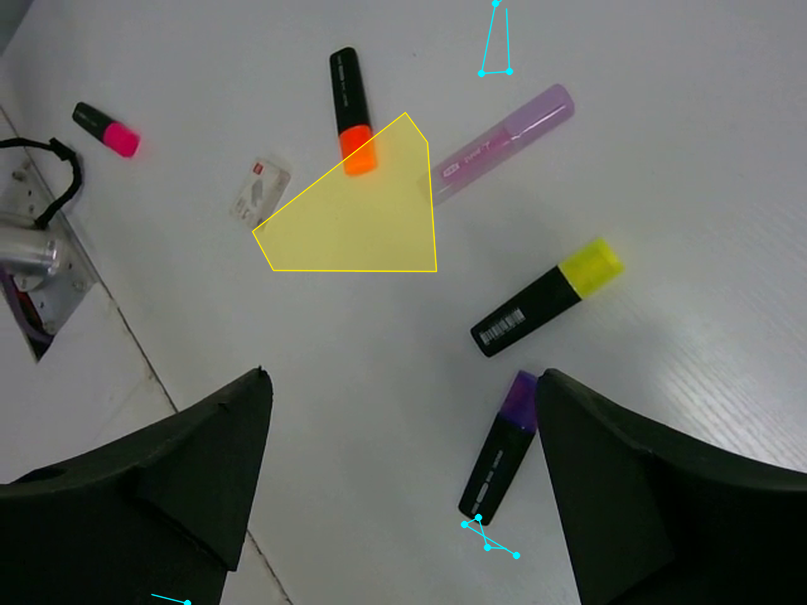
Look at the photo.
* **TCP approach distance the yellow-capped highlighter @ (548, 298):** 131 mm
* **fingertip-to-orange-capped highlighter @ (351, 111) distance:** 297 mm
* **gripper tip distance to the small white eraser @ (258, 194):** 319 mm
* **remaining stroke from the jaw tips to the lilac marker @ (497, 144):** 227 mm
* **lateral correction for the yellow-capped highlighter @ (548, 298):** right
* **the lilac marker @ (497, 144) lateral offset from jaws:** right by 63 mm
